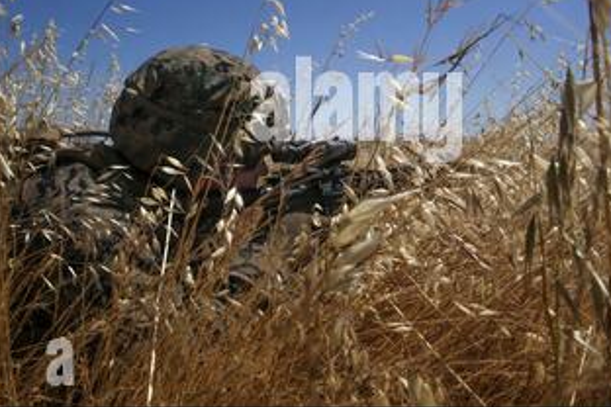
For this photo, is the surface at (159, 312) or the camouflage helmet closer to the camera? The surface at (159, 312)
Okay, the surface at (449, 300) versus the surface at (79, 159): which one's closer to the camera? The surface at (449, 300)
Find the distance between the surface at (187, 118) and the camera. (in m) 1.25 m
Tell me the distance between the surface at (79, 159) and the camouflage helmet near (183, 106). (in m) 0.20 m
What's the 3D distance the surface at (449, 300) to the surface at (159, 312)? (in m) 0.31 m
